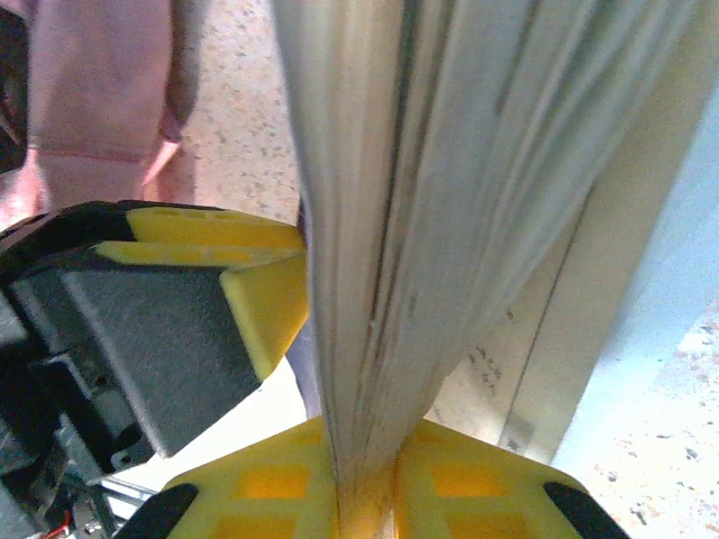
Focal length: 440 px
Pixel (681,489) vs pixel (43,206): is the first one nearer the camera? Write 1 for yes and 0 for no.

1

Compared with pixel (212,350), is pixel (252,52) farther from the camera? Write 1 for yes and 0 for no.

1

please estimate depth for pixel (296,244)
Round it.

about 0.17m

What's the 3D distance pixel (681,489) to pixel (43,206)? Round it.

about 0.25m

